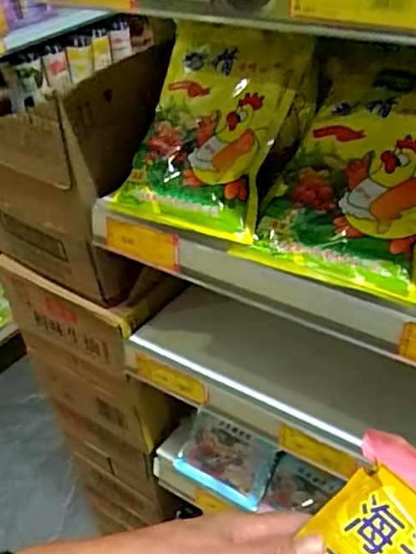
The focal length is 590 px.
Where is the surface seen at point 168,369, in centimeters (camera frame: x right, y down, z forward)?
(-4.9, 11.5, 72.5)

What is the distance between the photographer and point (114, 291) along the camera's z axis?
73.1cm

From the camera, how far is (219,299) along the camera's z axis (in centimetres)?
78.4

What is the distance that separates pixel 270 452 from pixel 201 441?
112mm

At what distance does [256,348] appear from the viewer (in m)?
0.705

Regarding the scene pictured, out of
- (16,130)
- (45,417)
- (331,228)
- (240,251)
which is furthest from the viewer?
(45,417)

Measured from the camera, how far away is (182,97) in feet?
2.013

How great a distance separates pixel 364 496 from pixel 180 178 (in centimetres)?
35.0

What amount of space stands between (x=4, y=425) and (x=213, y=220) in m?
1.482

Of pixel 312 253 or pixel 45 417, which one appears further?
pixel 45 417

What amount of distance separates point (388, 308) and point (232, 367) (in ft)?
0.912

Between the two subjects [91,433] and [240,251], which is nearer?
[240,251]

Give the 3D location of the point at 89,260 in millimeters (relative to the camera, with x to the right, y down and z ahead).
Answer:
(-145, -20, 726)

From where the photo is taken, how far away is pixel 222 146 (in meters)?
0.569

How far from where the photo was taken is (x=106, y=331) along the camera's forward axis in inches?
30.56

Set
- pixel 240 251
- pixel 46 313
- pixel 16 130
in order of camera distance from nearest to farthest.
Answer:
pixel 240 251 → pixel 16 130 → pixel 46 313

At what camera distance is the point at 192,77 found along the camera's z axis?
613 mm

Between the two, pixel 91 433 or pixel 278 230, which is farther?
pixel 91 433

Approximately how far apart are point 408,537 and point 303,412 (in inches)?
12.12

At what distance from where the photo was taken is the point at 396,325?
18.46 inches

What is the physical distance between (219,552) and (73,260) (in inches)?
19.47

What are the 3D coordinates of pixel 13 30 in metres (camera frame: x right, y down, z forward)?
(-0.515, -0.655, 1.623)

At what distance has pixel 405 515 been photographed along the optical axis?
33.0 centimetres
